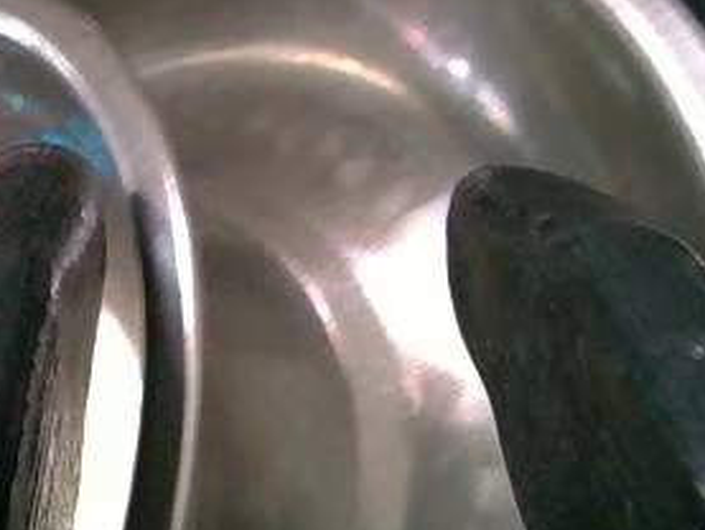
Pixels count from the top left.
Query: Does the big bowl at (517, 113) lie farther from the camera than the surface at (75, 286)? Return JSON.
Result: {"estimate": true}
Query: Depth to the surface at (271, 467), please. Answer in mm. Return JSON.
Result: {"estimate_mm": 145}
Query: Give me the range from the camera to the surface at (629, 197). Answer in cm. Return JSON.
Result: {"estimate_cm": 12}
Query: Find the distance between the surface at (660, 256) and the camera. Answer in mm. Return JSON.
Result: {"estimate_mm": 79}
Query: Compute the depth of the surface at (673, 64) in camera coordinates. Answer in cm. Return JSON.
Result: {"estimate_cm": 11}
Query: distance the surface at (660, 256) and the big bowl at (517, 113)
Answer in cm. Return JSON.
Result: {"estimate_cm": 7}
